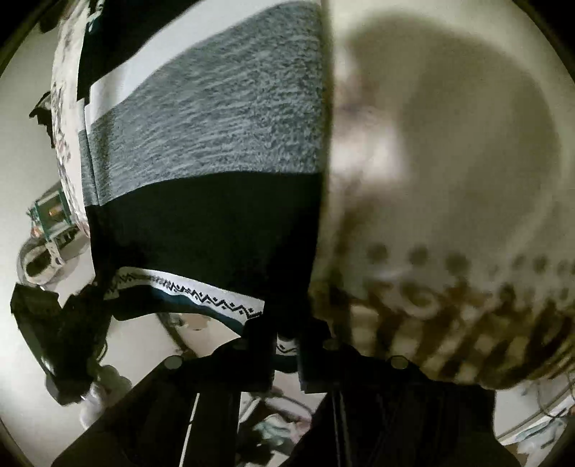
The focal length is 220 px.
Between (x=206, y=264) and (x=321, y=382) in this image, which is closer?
(x=321, y=382)

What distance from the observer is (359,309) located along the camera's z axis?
11.3 centimetres

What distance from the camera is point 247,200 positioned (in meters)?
0.112

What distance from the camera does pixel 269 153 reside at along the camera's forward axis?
9.8cm

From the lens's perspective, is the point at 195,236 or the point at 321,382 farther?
the point at 195,236

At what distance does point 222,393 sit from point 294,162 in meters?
0.099

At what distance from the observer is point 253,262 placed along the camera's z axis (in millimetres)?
127

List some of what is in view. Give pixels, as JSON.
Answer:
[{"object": "blanket", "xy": [449, 179]}]

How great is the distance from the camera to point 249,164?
0.104 metres

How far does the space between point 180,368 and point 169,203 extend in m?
0.108

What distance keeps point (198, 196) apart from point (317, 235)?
0.236 feet

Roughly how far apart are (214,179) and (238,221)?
27 mm

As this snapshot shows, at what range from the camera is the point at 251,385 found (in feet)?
0.225

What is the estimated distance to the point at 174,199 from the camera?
131 mm

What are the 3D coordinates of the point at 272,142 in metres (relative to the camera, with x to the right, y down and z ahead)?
(-0.006, -0.046, 0.095)

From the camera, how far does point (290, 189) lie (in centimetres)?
10.2

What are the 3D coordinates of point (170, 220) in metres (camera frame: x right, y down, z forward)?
(-0.079, -0.015, 0.137)

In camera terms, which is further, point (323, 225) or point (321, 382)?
point (323, 225)
